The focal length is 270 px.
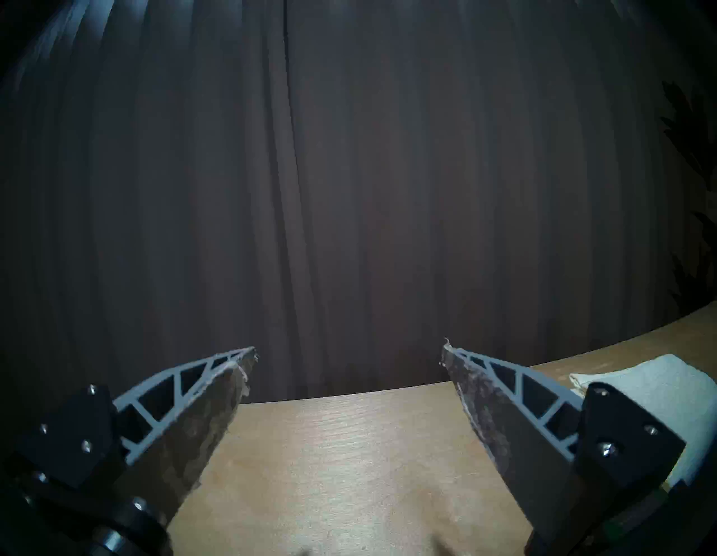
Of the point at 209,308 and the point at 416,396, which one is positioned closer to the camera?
the point at 416,396

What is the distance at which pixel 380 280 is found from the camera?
0.895 m

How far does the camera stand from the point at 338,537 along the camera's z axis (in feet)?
0.569

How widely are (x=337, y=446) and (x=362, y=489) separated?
0.061 meters

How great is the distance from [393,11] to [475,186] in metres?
0.661

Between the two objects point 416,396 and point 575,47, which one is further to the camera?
point 575,47

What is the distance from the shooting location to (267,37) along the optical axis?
2.489ft

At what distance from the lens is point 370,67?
31.50 inches

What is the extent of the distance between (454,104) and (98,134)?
1.241 meters

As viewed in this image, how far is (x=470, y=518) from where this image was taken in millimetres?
175

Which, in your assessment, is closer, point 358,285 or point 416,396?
point 416,396

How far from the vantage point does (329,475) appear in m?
0.236

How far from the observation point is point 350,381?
36.90 inches

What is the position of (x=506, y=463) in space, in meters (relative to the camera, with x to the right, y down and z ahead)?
(0.043, 0.053, 0.067)

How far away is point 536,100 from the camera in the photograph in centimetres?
81.5

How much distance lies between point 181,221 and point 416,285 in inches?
31.22

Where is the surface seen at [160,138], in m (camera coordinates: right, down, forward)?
(-0.627, -0.450, 0.785)

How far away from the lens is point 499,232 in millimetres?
882

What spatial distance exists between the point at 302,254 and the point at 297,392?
0.475 metres

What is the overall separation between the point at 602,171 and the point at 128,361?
6.223ft

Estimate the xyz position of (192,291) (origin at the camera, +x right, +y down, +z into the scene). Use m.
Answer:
(-0.528, 0.051, 0.856)
